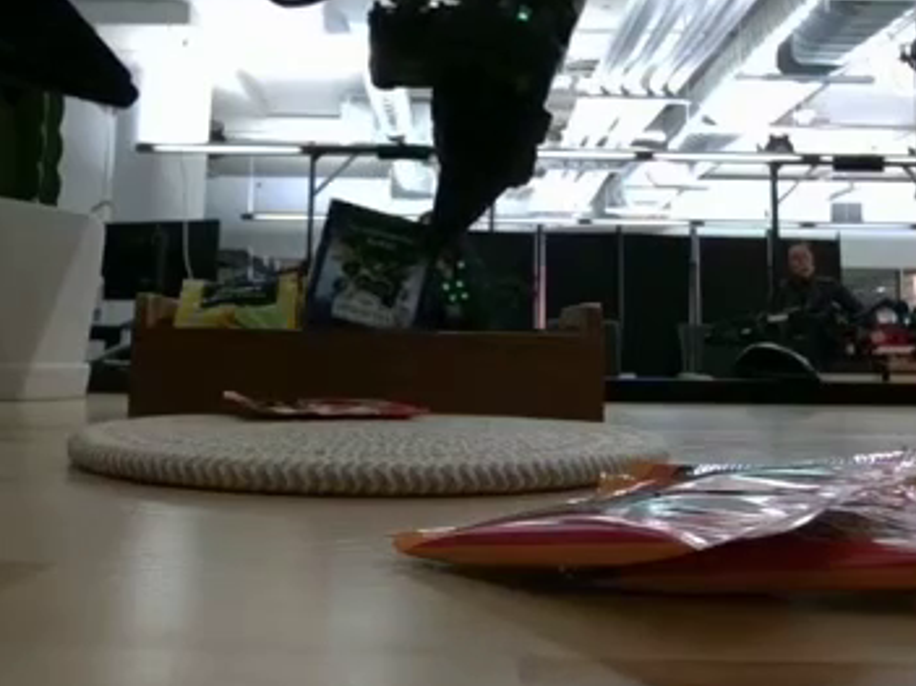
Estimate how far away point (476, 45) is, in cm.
40.5
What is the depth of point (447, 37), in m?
0.406
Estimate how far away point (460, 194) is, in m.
0.474
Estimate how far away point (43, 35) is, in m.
0.365
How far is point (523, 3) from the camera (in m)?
0.481
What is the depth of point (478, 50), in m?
0.404
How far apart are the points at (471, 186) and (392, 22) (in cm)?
9.9
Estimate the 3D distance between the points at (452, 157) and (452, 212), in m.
0.030
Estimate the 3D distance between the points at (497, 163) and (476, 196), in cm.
2.2
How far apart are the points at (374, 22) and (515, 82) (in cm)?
8.5
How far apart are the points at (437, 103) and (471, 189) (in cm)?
5.1
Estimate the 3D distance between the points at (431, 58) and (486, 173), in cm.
7.3
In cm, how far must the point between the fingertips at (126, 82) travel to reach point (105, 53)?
1.7
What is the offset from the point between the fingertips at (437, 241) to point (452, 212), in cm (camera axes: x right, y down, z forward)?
0.9, -1.6, -0.6
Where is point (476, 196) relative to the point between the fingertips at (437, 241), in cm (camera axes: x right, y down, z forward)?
2.2, -2.4, -0.8
